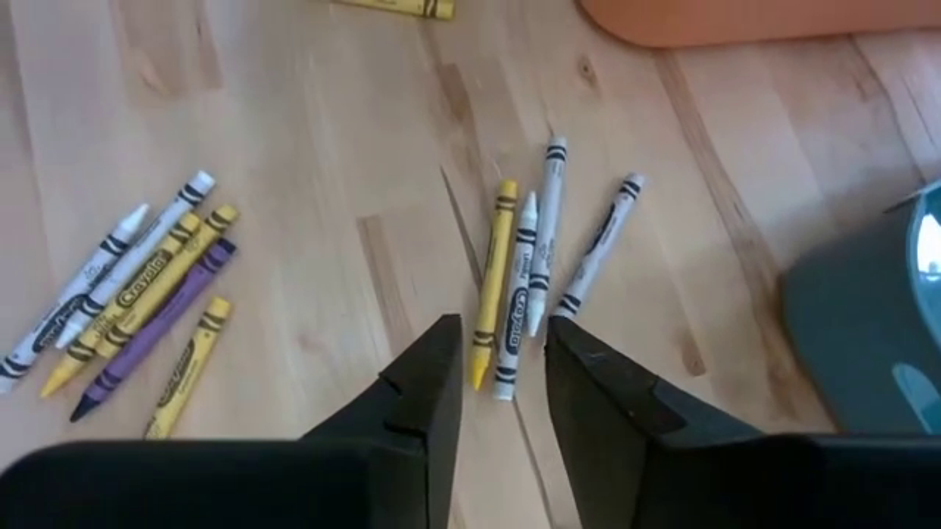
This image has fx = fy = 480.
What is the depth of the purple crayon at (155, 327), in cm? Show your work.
Physical size ~ 9.3 cm
Edge pixels: (73, 421), (230, 242)
Size in the image = sqrt((230 - 73)**2 + (421 - 242)**2) = 238 px
Distance from the camera = focal length * physical size / size in the image = 480 * 9.3 / 238 = 18.8 cm
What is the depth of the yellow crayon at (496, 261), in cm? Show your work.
Physical size ~ 9.2 cm
Edge pixels: (475, 388), (510, 181)
Size in the image = sqrt((510 - 475)**2 + (388 - 181)**2) = 210 px
Distance from the camera = focal length * physical size / size in the image = 480 * 9.2 / 210 = 21.0 cm
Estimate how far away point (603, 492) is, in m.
0.074
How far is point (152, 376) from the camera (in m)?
0.197
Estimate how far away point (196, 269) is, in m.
0.202
